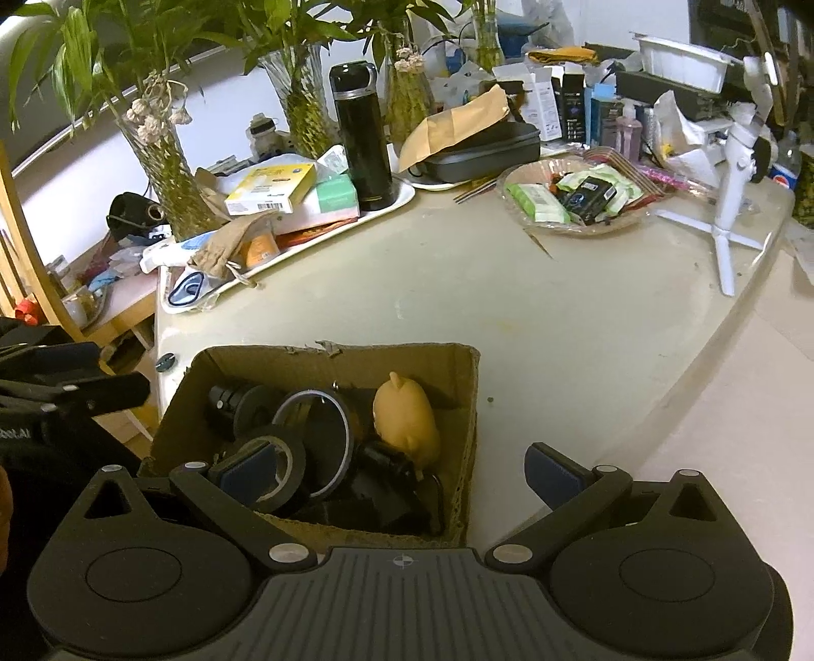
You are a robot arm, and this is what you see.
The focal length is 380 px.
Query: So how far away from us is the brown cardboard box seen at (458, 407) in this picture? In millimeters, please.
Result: Approximately 295 mm.
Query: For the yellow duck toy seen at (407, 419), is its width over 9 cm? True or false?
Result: False.
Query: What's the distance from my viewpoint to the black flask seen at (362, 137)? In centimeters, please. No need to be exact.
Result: 49 cm.
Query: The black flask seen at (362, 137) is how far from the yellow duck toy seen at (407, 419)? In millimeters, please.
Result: That's roughly 439 mm.
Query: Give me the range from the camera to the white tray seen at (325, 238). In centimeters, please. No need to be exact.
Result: Roughly 52 cm from the viewpoint.
